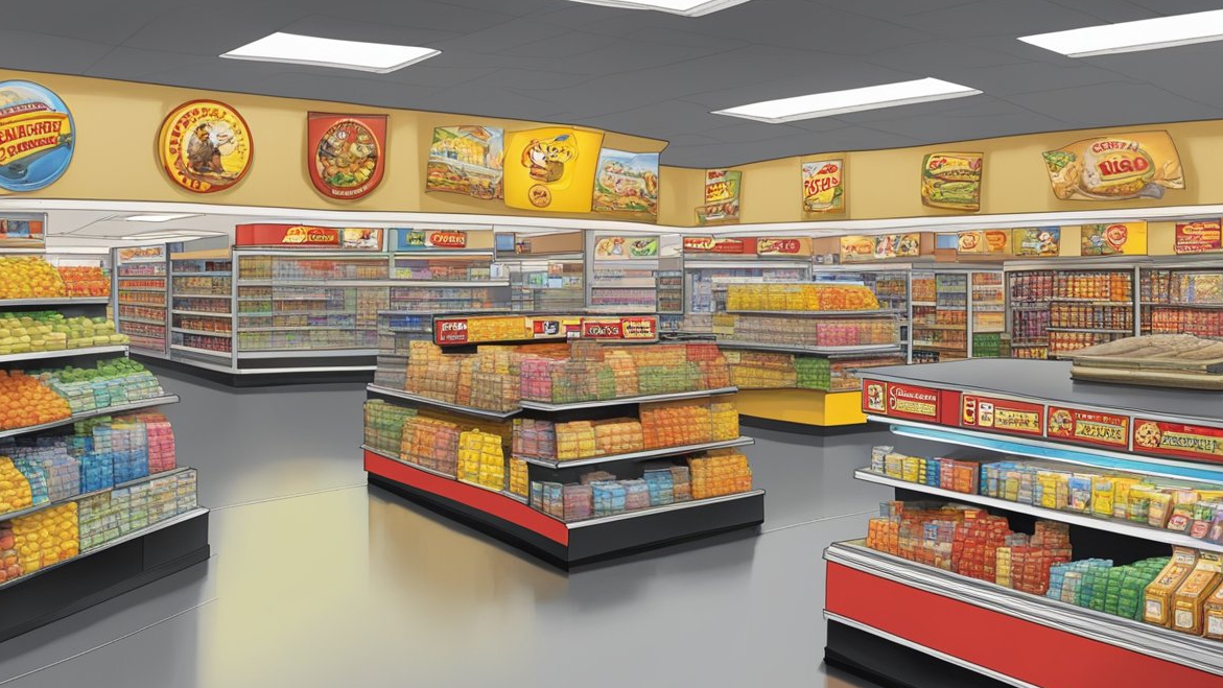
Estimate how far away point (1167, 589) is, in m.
3.176
